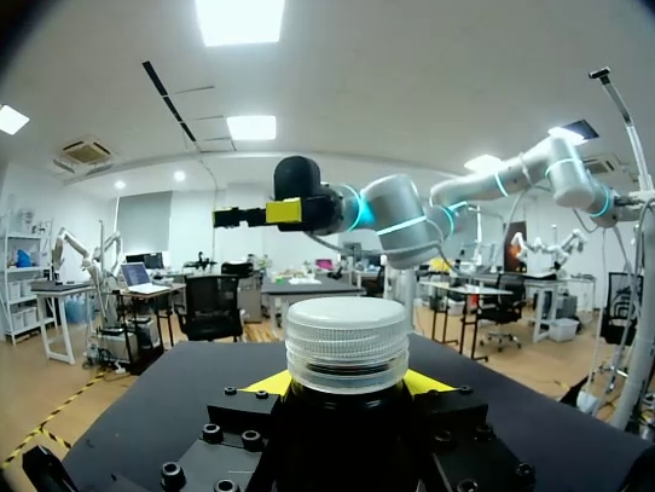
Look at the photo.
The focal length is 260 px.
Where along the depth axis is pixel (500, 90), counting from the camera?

Roughly 157 centimeters.

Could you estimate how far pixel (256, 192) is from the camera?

Roughly 390 centimeters.

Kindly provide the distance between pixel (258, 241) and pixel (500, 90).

Roughly 370 centimeters.

